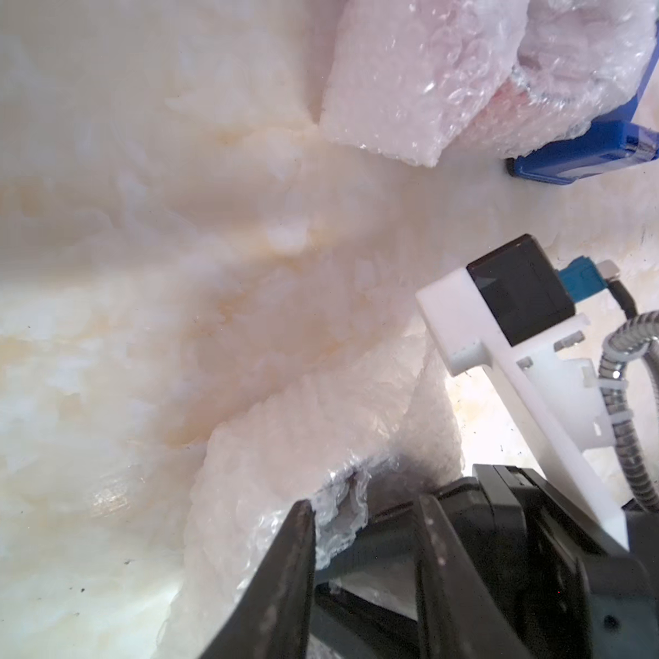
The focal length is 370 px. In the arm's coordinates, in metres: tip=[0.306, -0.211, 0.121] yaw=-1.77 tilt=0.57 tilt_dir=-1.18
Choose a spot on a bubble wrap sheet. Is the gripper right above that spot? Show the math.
Bubble wrap sheet: pixel (323, 458)
Where the gripper would land: (258, 394)
Error right in the picture ≈ 0.007 m
Error up in the picture ≈ -0.003 m
Picture right, in the arm's axes = (cos(yaw), sin(yaw)) = (cos(-1.77), sin(-1.77)) = (-0.198, -0.980)
Picture up, in the arm's axes = (-sin(yaw), cos(yaw)) = (0.980, -0.198)
Move = error right × picture right + error up × picture up = 0.007 × (-0.198, -0.980) + (-0.003) × (0.980, -0.198) = (-0.004, -0.006) m
Goal = tip + move = (0.306, -0.211) + (-0.004, -0.006) = (0.302, -0.217) m
Distance to move = √((-0.004)² + (-0.006)²) = 0.007 m
Lined up (within 0.02 m)? 0.007 < 0.02, so yes
